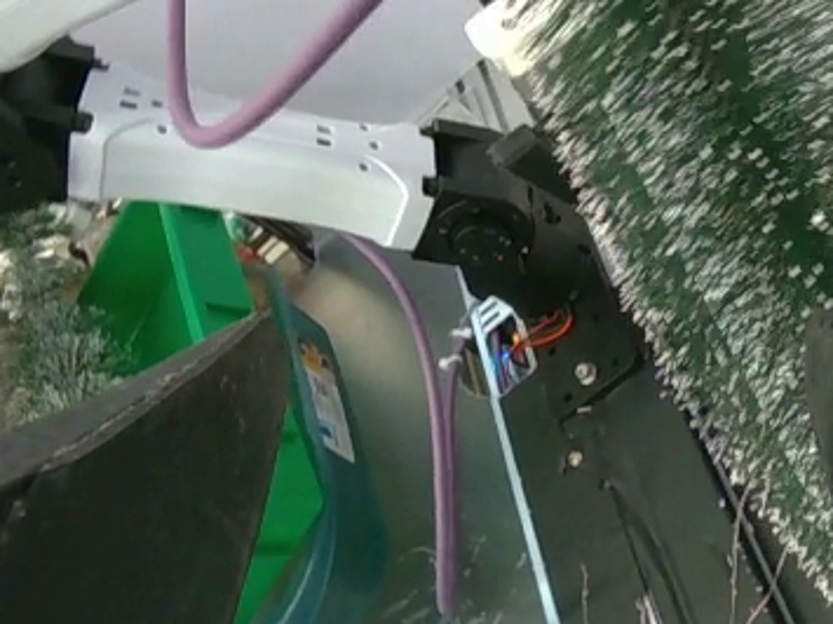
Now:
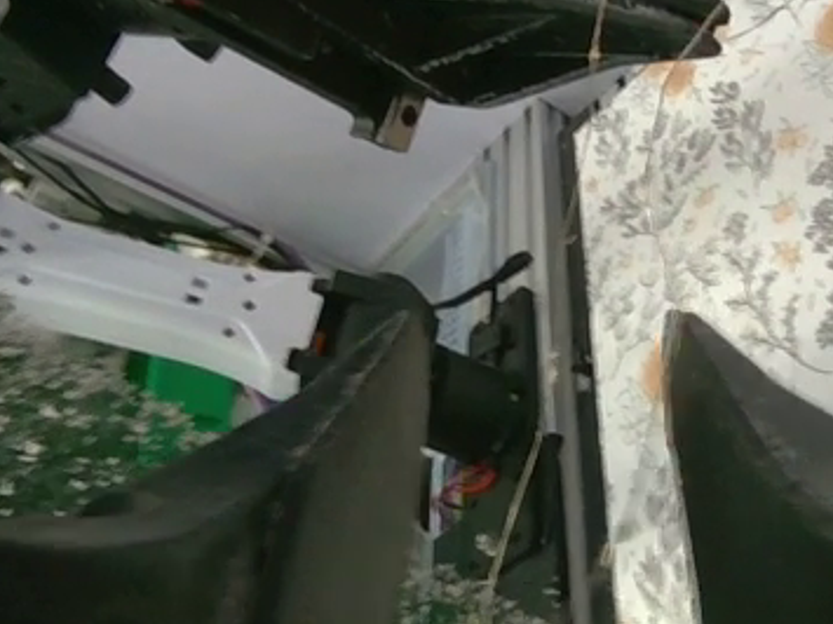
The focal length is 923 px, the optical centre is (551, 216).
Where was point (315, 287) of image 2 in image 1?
[423, 132]
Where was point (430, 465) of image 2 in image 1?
[477, 342]
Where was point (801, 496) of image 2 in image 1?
on the gripper
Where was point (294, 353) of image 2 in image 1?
[426, 180]
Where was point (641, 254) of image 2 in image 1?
hidden
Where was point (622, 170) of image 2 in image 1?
hidden
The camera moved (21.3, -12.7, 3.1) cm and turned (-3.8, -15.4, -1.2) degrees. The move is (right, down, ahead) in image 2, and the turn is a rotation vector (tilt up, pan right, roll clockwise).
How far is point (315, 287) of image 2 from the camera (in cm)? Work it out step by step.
Match in image 1: (423, 132)
Lens distortion: small
Without the rotation = (423, 132) rotated by (3.8, 15.4, 1.2) degrees = (675, 69)
Parallax in x = 675 - 315 = 360 px
Pixels from centre = 675 - 551 = 124 px
Depth = (focal length * move right - pixels from centre * move ahead) / parallax = (923 * 21.3 - 124 * 3.1) / 360 = (19659.9 - 384.4) / 360 = 19275.5 / 360 = 53.5 cm
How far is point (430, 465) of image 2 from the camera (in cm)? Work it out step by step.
Match in image 1: (477, 342)
Lens distortion: small
Without the rotation = (477, 342) rotated by (3.8, 15.4, 1.2) degrees = (725, 282)
Parallax in x = 725 - 430 = 295 px
Pixels from centre = 725 - 551 = 174 px
Depth = (focal length * move right - pixels from centre * move ahead) / parallax = (923 * 21.3 - 174 * 3.1) / 295 = (19659.9 - 539.4) / 295 = 19120.5 / 295 = 64.8 cm
